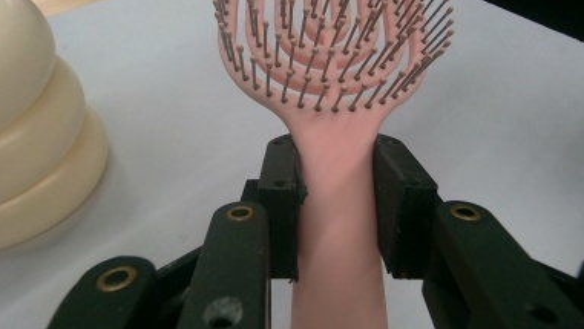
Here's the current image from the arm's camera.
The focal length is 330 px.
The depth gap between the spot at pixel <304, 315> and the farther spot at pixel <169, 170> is 4.8 inches.
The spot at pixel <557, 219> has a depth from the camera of 8.1 inches.
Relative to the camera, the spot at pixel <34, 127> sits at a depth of 5.6 inches.
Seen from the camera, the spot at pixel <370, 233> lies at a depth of 3.3 inches.
